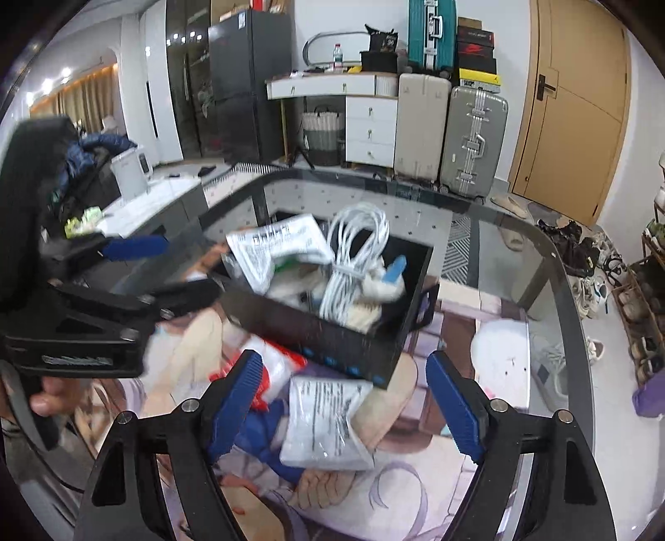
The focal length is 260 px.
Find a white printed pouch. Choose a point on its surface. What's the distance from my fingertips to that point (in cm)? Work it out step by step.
Where the fingertips would meet: at (346, 358), depth ≈ 12.9 cm
White printed pouch: at (274, 246), depth ≈ 21.0 cm
Forward = object depth - fingertip depth = 21.0 - 12.9 = 8.1 cm
Right of the fingertips ≈ -6.1 cm
Down from the fingertips ≈ -7.2 cm
Distance = sqrt(forward^2 + right^2 + down^2) = sqrt(8.1^2 + (-6.1)^2 + (-7.2)^2) = 12.4 cm
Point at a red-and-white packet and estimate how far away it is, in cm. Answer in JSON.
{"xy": [274, 366], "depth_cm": 20.0}
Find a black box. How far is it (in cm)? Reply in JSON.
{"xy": [333, 333], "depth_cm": 17.6}
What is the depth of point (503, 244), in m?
0.41
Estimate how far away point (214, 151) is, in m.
2.06
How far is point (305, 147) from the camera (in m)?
1.89
